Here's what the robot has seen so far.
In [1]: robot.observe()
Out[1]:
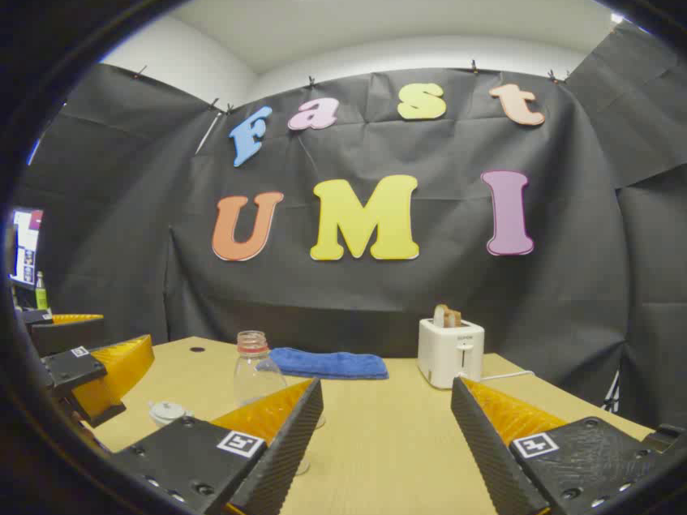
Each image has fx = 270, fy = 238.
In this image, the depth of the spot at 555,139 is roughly 0.631 m.
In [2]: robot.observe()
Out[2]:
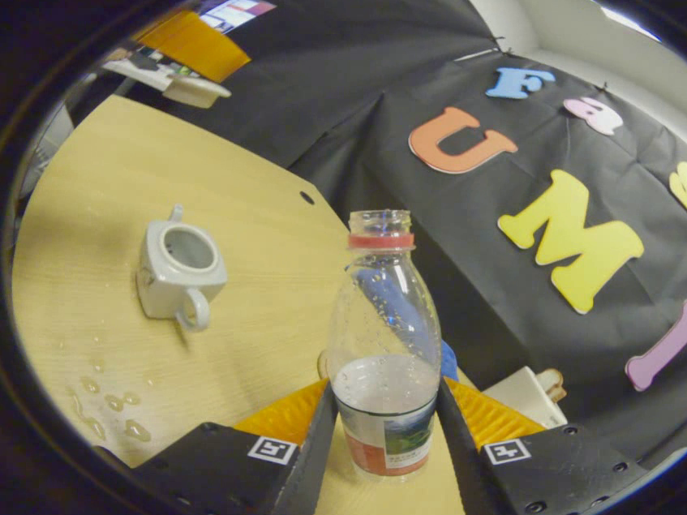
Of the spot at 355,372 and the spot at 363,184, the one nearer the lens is the spot at 355,372.
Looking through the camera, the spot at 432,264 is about 0.690 m away.
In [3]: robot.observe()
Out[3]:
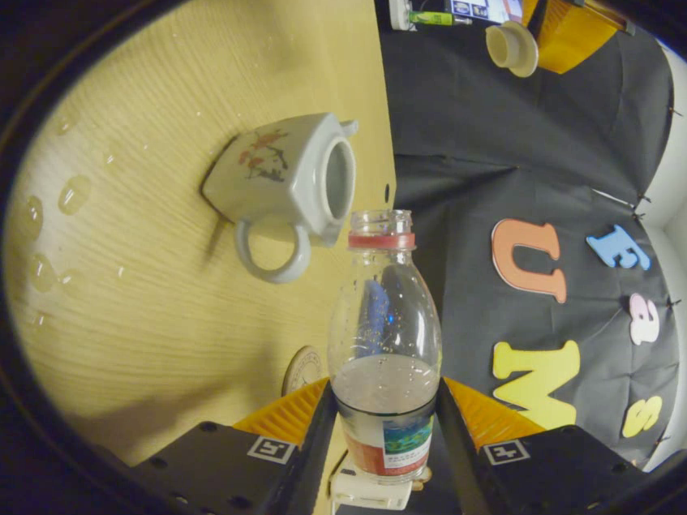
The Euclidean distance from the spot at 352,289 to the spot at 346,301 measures 0.006 m.
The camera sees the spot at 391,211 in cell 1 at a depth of 0.825 m.
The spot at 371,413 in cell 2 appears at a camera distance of 0.101 m.
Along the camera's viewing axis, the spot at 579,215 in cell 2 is 0.494 m out.
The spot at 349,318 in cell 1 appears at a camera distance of 0.801 m.
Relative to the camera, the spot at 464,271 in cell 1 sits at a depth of 0.727 m.
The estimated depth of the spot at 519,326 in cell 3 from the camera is 0.566 m.
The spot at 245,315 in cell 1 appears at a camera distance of 0.885 m.
